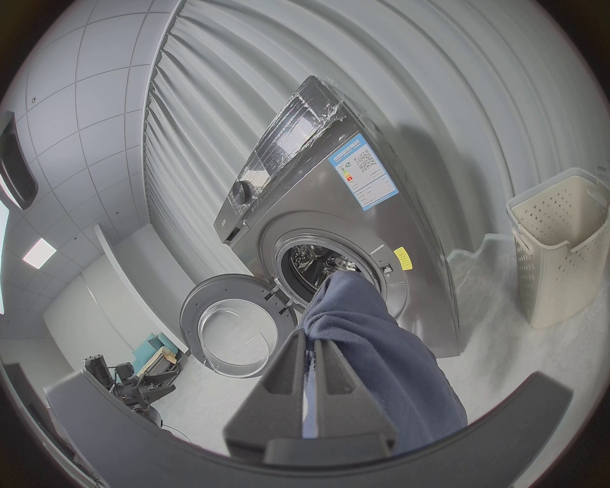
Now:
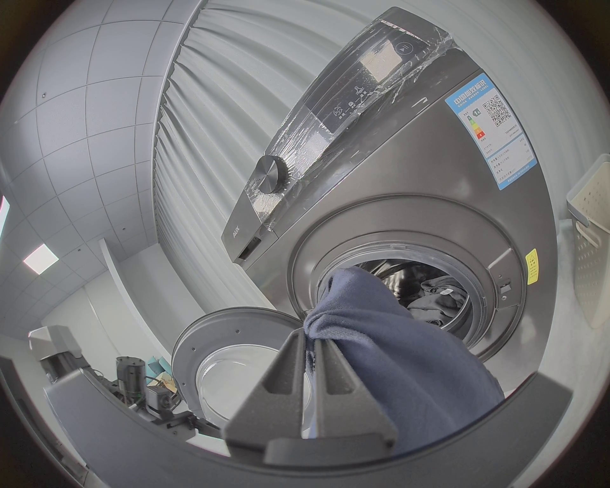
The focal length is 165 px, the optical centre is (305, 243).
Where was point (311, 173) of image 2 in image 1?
[263, 195]
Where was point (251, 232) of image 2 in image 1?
[233, 224]
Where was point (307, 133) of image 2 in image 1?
[258, 171]
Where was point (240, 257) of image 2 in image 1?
[227, 239]
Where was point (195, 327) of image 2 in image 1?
[197, 289]
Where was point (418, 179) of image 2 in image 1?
[316, 203]
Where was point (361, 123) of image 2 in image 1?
[284, 171]
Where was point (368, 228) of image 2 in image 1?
[297, 226]
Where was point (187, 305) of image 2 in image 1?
[179, 280]
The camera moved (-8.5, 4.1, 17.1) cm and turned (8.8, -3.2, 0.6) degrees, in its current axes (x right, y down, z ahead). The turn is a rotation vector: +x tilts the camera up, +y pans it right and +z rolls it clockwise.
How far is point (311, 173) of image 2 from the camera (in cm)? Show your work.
Match in image 1: (263, 195)
Lens distortion: small
Without the rotation = (263, 195) rotated by (-8.8, 3.2, -0.6) degrees = (274, 222)
Shift in y = 222 − 173 = 49 px
Pixels from centre = 222 − 243 = -21 px
Depth = (focal length × move down − pixels from centre × move ahead) ÷ shift = (165 × 4.1 − (-21) × 17.1) ÷ 49 = (676.5 − (-359.1)) ÷ 49 = 1035.6 ÷ 49 = 21.1 cm
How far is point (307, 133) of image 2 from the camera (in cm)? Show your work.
Match in image 1: (258, 171)
Lens distortion: too large to triangulate
Estimated depth ≈ 18.8 cm
